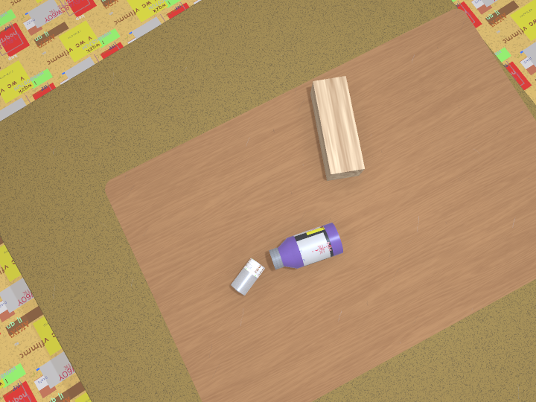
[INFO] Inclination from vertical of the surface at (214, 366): 90°
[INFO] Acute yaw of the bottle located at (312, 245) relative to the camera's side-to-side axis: 19°
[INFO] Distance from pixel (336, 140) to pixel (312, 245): 6.2 in
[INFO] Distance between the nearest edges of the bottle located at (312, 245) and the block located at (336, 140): 2.7 in
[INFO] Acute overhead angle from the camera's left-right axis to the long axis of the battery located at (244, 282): 53°
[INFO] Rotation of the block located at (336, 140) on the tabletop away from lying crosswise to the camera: 81°
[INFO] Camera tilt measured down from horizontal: 81°
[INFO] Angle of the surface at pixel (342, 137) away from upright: 90°
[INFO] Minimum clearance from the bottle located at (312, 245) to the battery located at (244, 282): 0.5 in
